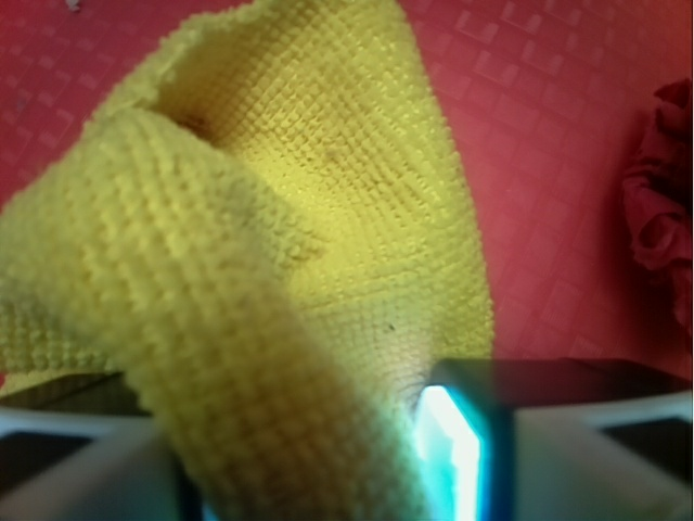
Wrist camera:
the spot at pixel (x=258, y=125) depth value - 72mm.
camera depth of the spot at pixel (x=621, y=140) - 76mm.
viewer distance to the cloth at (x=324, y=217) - 71mm.
